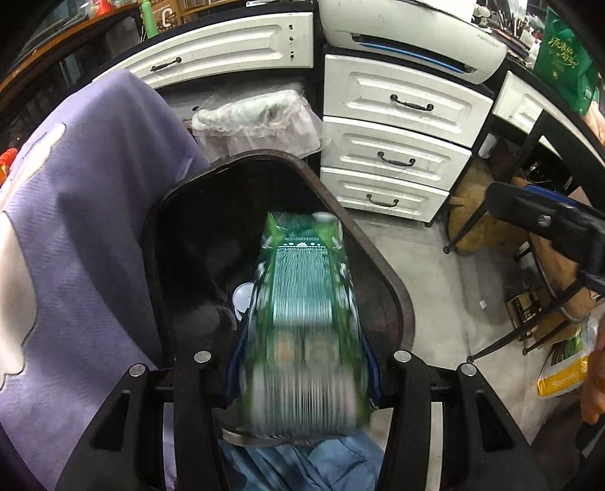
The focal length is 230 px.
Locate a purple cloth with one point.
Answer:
[94,207]

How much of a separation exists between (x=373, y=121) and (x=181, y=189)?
48.8 cm

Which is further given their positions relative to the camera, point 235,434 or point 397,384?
point 235,434

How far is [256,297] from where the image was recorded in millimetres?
96

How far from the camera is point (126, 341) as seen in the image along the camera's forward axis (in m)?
0.088

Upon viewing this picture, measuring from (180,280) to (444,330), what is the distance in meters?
0.783

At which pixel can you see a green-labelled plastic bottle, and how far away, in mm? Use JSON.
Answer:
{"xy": [302, 320], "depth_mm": 86}

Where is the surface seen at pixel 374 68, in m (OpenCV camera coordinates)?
(0.156, -0.408, 0.373)

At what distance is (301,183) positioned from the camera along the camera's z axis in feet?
0.841

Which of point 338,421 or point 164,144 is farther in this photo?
point 164,144

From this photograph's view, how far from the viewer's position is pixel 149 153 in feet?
0.600

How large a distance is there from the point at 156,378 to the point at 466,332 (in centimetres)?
89.4

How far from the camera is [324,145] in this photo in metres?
0.565

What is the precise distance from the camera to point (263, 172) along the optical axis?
28.5 cm

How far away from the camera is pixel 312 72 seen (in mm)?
422

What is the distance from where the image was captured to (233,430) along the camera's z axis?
131 mm

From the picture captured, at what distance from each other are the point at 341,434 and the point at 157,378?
7.0cm

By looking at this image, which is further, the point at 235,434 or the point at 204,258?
the point at 204,258

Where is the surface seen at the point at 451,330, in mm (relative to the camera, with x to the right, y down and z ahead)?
(513, 267, 654)
